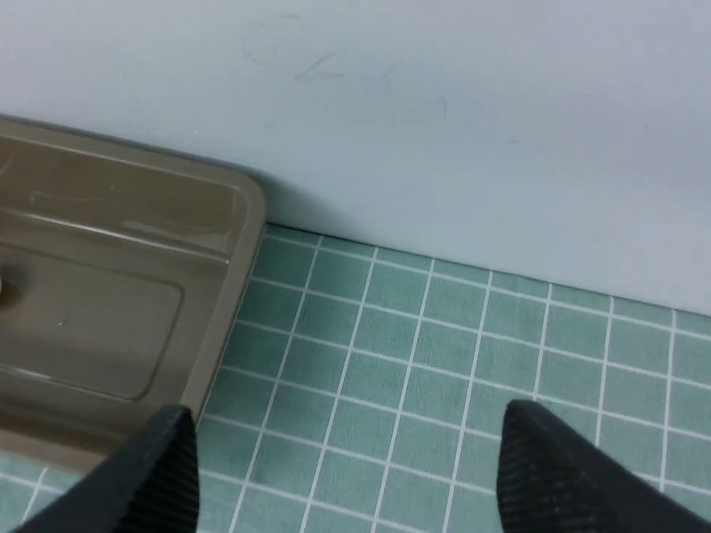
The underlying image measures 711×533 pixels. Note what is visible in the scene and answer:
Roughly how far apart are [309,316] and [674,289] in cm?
27.9

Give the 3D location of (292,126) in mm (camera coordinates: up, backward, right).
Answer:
(91, -436, -41)

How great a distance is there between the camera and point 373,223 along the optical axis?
0.535 m

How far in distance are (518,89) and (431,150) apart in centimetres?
8.0

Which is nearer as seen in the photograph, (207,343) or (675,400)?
(207,343)

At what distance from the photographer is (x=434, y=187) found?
0.465 m

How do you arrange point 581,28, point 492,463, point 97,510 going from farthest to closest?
1. point 492,463
2. point 581,28
3. point 97,510

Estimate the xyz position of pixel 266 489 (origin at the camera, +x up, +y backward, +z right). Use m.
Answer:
(-0.162, -0.481, -0.064)

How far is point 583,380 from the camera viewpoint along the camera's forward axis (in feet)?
1.713

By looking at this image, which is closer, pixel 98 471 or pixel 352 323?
pixel 98 471

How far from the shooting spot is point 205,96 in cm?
42.7

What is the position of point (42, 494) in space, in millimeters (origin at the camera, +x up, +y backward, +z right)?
(-165, -476, -226)

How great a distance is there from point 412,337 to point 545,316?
108mm

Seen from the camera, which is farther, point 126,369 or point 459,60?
point 126,369

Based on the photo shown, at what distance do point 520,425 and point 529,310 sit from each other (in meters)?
0.453

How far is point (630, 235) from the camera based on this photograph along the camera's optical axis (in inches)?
18.31

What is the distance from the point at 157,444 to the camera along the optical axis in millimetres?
97

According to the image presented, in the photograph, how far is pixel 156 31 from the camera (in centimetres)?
37.8

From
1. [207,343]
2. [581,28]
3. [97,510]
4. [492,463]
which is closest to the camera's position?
[97,510]

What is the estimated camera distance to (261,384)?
1.689 feet

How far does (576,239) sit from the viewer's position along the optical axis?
486mm

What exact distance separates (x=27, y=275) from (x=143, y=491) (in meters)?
0.520

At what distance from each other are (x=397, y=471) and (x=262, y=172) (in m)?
0.242
